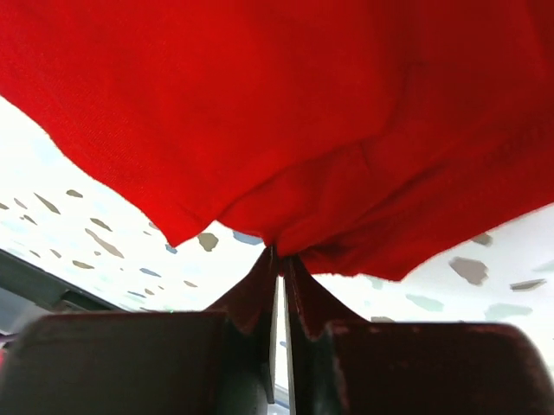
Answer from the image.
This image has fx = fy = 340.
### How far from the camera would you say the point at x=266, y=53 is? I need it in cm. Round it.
9

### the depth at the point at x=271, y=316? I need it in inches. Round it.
3

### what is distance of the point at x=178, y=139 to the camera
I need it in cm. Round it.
12

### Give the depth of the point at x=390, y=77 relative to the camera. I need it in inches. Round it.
3

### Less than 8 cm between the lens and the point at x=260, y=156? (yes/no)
no

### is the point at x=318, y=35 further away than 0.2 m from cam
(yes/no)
no

